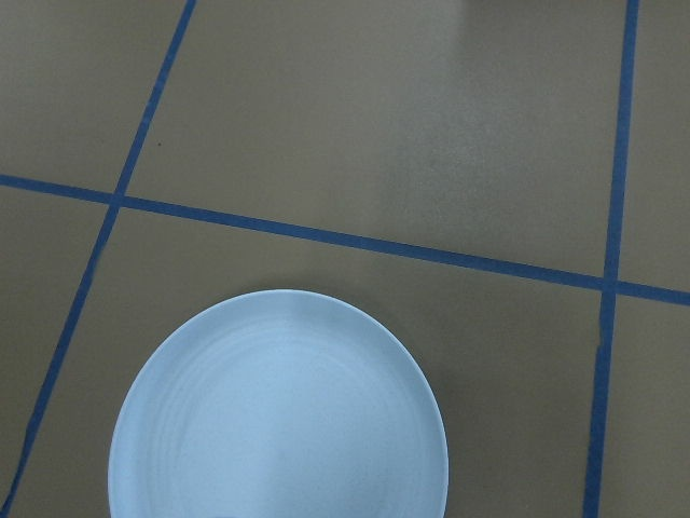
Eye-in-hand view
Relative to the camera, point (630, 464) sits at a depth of 34 centimeters.
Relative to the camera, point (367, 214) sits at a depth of 40 centimeters.
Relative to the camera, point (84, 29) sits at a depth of 48 centimeters.
